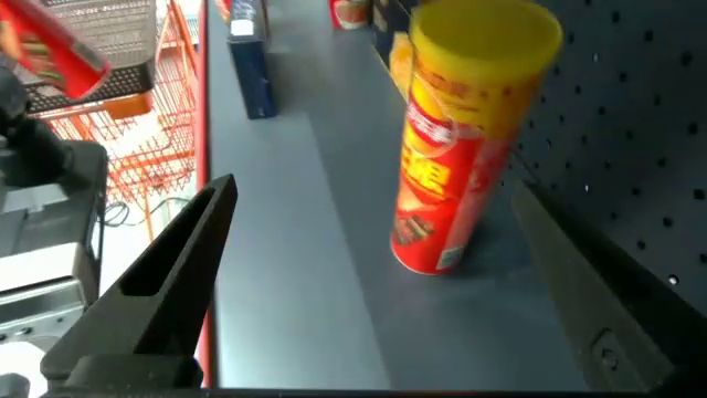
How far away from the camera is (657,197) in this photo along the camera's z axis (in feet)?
0.787

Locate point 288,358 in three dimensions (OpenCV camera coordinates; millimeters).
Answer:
(-52, 132, 294)

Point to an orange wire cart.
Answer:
(145,122)

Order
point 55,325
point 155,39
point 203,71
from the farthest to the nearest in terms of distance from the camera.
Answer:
point 155,39, point 203,71, point 55,325

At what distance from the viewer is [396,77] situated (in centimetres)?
50.9

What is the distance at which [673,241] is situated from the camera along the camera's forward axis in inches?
9.39

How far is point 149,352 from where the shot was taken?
68mm

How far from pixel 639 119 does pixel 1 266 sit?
0.656 metres

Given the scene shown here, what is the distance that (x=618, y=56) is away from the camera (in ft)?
0.782

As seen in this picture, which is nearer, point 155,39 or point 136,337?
point 136,337

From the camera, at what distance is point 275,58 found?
1.884 ft

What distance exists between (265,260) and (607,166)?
30.4 centimetres

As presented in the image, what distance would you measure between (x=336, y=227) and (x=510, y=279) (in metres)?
0.176

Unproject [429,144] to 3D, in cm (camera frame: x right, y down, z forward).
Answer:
(5.0, -3.5, 23.0)

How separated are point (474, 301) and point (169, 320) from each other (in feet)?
0.970

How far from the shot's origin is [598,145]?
27.3cm

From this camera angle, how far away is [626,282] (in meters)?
0.081

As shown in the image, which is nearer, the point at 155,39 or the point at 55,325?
the point at 55,325

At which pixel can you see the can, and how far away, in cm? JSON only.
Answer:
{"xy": [464, 144], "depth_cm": 21.8}
